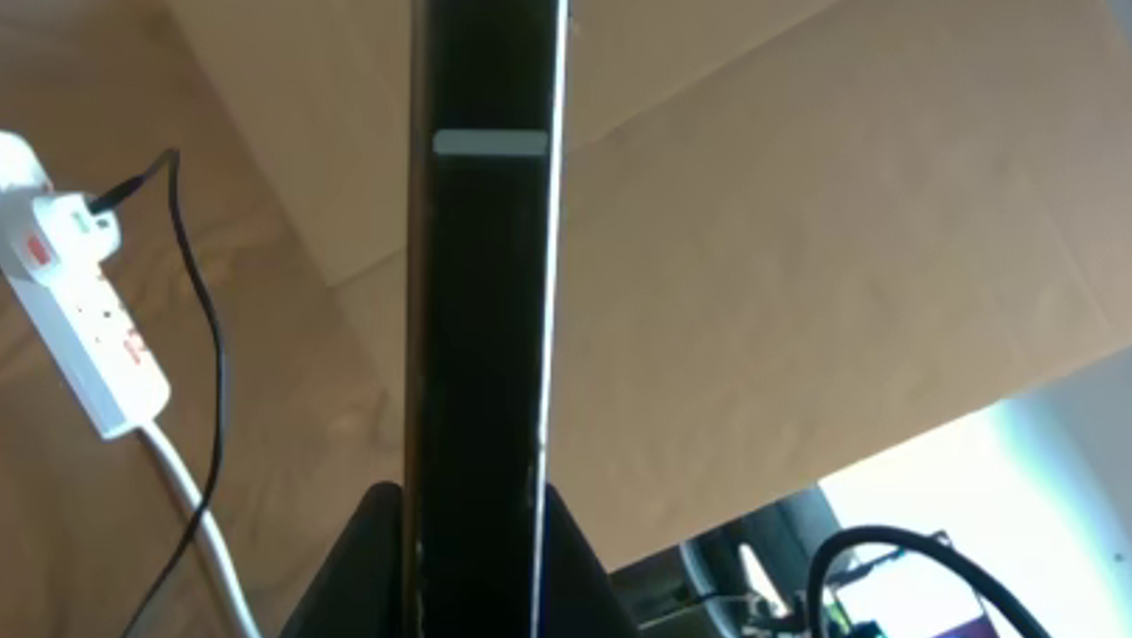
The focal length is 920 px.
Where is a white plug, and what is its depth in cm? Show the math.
Position in the image: (46, 237)
Endpoints: (22, 301), (116, 244)
Size in pixels = √((116 - 22)² + (301 - 244)²) = 110 px
Real size ≈ 6.5 cm
Distance = focal length · real size / size in pixels = 920 · 6.5 / 110 = 54.4 cm
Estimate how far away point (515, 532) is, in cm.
6.7
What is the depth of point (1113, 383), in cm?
339.9
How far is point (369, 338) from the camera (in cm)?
102.3
